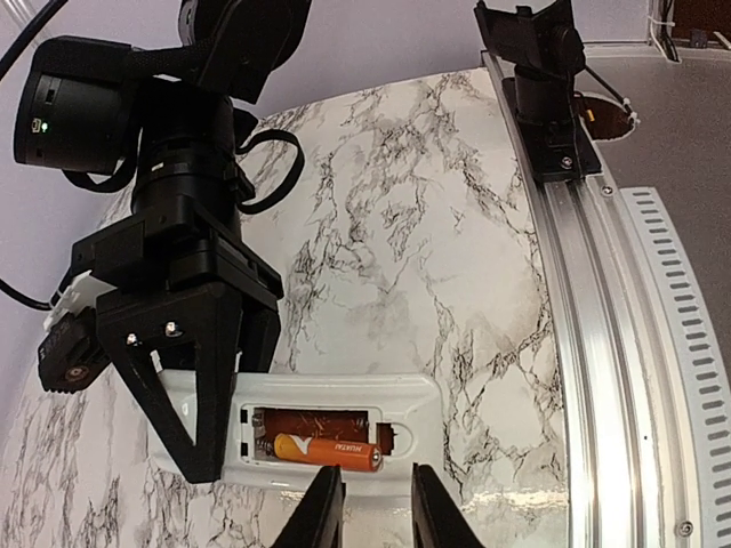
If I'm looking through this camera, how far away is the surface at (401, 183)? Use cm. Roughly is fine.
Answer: 38 centimetres
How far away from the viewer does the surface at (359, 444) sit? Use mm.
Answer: 127 millimetres
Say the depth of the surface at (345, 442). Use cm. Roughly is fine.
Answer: 13 centimetres
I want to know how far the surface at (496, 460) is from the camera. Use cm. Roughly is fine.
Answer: 22 centimetres
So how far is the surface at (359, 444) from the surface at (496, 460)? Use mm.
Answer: 132 millimetres
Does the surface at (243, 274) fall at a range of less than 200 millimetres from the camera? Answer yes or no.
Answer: yes
